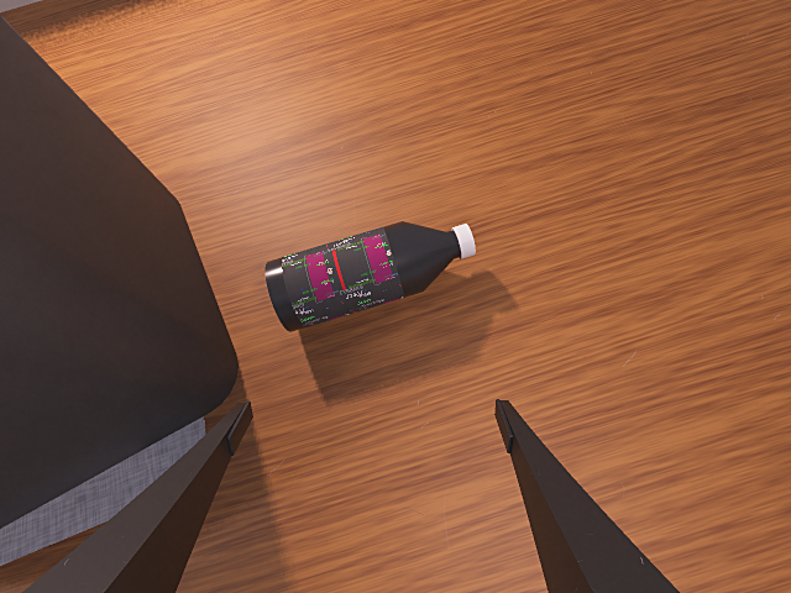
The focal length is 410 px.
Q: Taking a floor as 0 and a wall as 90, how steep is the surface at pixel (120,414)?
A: ~90 deg
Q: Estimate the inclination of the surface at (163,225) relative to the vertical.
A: ~0 deg
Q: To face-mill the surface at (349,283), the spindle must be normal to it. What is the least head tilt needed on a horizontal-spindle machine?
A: ~49 deg
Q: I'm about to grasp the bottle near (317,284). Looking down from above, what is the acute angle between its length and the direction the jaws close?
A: ~15 deg
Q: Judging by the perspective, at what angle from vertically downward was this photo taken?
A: ~26 deg
